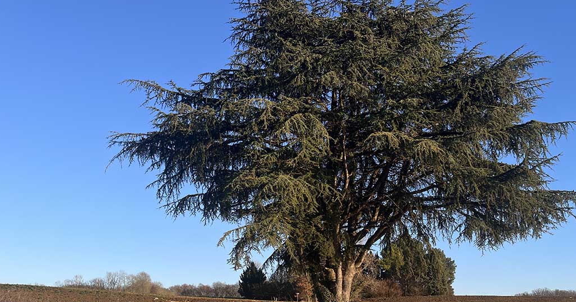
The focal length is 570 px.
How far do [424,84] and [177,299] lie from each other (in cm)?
1480

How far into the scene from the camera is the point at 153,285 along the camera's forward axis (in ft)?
134

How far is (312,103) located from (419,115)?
3515mm

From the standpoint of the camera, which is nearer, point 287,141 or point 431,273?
point 287,141

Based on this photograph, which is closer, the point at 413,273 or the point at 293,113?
the point at 293,113

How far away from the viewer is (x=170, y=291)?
4482cm

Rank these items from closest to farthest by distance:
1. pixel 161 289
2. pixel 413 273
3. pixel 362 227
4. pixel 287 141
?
pixel 287 141
pixel 362 227
pixel 413 273
pixel 161 289

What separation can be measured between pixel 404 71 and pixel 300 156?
16.5 ft

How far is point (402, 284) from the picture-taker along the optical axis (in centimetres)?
3736

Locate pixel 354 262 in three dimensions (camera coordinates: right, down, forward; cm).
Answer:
(247, 412, 2096)

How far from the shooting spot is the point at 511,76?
17779 millimetres

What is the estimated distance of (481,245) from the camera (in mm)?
18719

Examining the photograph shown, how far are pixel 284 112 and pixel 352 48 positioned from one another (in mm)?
3063

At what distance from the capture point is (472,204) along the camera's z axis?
1838cm

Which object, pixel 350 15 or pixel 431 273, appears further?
pixel 431 273

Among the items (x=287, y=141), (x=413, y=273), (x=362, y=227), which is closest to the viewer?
(x=287, y=141)

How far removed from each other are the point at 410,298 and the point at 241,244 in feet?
45.0

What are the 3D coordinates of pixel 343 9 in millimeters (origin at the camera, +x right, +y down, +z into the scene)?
(2006, -5088, 20485)

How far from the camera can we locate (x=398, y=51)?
18922mm

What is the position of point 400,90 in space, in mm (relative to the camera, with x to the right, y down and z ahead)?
(3686, -1995, 18634)

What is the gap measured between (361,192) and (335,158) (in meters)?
2.90

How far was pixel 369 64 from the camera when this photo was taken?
1852 cm

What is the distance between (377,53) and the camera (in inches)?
732
